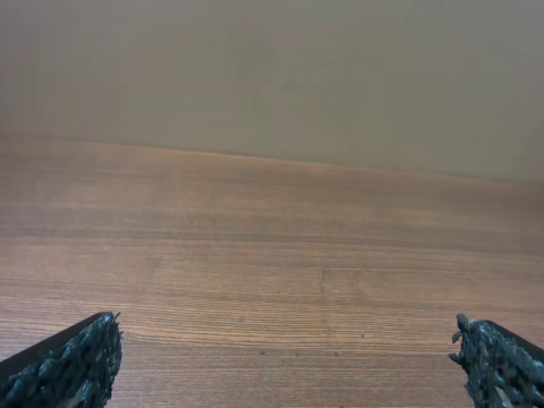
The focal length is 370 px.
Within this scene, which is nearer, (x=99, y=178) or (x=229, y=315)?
(x=229, y=315)

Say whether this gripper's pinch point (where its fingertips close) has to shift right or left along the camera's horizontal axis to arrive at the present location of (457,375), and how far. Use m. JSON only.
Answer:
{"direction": "right", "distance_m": 0.143}

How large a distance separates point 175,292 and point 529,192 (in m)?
0.611

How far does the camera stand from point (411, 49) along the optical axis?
21.40 inches

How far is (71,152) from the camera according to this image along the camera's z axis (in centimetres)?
57.8

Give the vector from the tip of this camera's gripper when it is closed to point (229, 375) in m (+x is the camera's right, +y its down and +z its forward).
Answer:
(-0.037, 0.092, 0.176)

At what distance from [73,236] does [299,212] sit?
26.0 centimetres

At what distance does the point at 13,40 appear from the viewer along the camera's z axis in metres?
0.546

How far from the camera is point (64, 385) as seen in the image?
0.256ft

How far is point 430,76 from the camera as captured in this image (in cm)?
56.3

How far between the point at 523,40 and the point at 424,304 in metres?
0.461

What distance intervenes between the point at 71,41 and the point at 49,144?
0.525 ft

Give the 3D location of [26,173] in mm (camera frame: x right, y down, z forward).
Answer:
(-324, -40, 510)

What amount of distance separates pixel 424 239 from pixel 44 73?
59.2 centimetres

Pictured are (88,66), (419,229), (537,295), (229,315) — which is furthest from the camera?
(88,66)

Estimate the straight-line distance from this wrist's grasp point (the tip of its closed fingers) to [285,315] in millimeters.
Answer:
240

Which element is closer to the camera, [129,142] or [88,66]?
[88,66]

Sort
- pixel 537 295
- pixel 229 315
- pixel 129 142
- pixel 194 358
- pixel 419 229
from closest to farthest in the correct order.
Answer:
1. pixel 194 358
2. pixel 229 315
3. pixel 537 295
4. pixel 419 229
5. pixel 129 142

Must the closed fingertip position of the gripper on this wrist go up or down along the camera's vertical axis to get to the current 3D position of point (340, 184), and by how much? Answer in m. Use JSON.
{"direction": "up", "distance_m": 0.065}

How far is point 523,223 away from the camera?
1.662 feet

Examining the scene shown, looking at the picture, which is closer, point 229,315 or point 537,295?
point 229,315

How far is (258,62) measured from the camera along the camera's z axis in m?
0.558

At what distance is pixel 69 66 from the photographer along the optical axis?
1.847 ft

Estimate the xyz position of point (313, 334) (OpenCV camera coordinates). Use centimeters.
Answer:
(3.6, 11.1, 31.0)

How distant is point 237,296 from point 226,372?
0.079 metres

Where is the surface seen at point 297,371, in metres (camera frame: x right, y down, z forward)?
(0.020, 0.127, 0.278)

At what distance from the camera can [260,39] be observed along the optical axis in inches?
21.27
